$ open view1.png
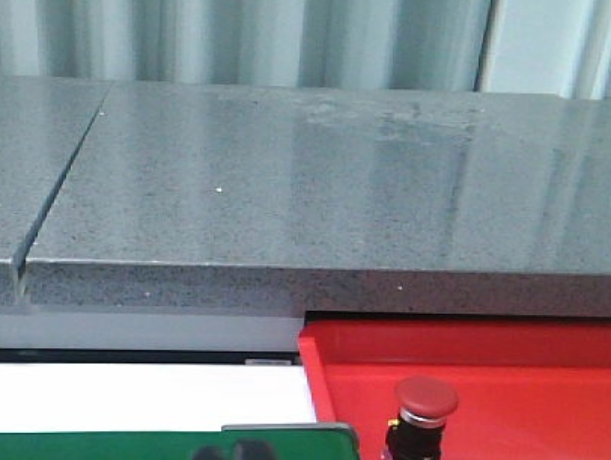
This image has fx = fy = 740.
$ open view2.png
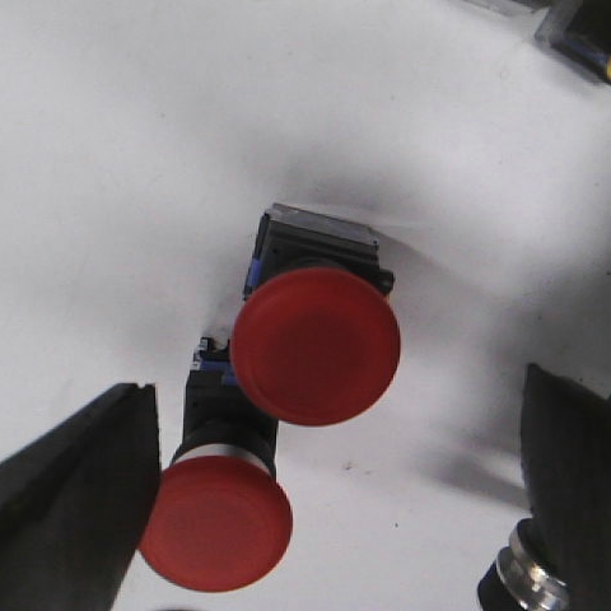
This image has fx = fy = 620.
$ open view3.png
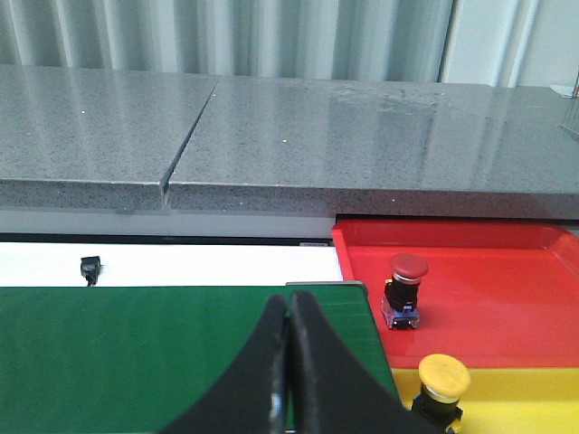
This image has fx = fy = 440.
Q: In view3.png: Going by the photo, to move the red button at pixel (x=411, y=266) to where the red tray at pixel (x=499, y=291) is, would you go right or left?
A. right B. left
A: A.
